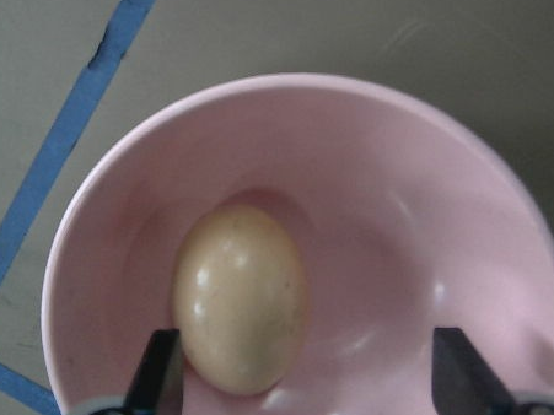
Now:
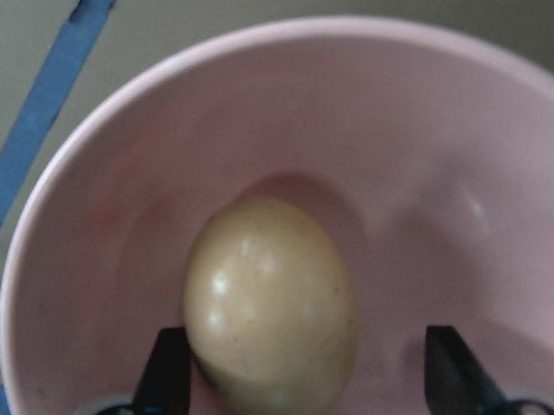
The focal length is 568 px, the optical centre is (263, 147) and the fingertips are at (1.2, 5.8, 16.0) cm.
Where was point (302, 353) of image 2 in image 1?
[263, 334]
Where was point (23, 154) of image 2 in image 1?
[46, 175]
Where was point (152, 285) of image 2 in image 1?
[151, 278]
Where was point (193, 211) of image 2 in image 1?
[183, 218]
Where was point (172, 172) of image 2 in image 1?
[169, 188]
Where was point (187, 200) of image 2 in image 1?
[179, 210]
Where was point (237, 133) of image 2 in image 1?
[221, 157]
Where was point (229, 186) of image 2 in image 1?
[212, 197]
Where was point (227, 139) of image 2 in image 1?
[213, 161]
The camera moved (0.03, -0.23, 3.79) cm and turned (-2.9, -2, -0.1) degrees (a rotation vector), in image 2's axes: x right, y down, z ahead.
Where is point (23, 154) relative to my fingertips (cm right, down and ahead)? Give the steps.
Match in image 1: (46, 175)
Lens distortion: small
With the camera's turn undone = (46, 175) rotated by (2.9, 2, 0.1) degrees = (69, 146)
Parallax in x = 69 - 23 = 46 px
Pixels from centre = 69 - 263 = -194 px
Depth = (focal length × move right - pixels from centre × move ahead) / parallax = (568 × 0.03 - (-194) × 3.79) / 46 = (17.04 - (-735.26)) / 46 = 752.3 / 46 = 16.4 cm
Right of the camera = (x - centre x) × depth / focal length = (23 - 263) × 16.4 / 568 = -6.9 cm
Down from the camera = (y - centre y) × depth / focal length = (154 - 147) × 16.4 / 568 = 0.2 cm
Offset = (right, down, depth) - fingertips = (-6.9, 0.2, 16.4) - (1.2, 5.8, 16.0) = (-8.1, -5.6, 0.4) cm
Between the fingers? no
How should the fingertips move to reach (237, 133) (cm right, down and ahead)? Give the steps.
Match in image 1: (221, 157)
Lens distortion: small
With the camera's turn undone = (221, 157) rotated by (2.9, 2, 0.1) degrees = (241, 128)
Parallax in y = 128 - 133 = -5 px, too small to triangulate
Estimated depth ≈ 14.1 cm
Right of the camera = (x - centre x) × depth / focal length = (237 - 263) × 14.1 / 568 = -0.6 cm
Down from the camera = (y - centre y) × depth / focal length = (133 - 147) × 14.1 / 568 = -0.3 cm
Offset = (right, down, depth) - fingertips = (-0.6, -0.3, 14.1) - (1.2, 5.8, 16.0) = (-1.8, -6.1, -1.9) cm
Between the fingers? no
